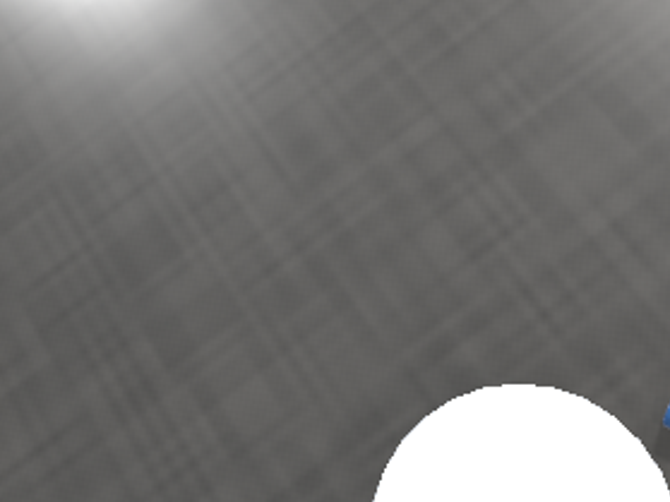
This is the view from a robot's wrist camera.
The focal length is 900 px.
Q1. How far off is the spot at pixel (284, 433) from whoever took this picture in millimeters?
A1. 211 mm

Q2. How far off is the spot at pixel (651, 10) from whoever took this picture in millimeters?
A2. 214 mm

Q3. How far off is the spot at pixel (507, 284) from whoever took this picture in millimeters?
A3. 206 mm

Q4. How far off is the spot at pixel (186, 423) from whoever took this picture in millimeters?
A4. 218 mm

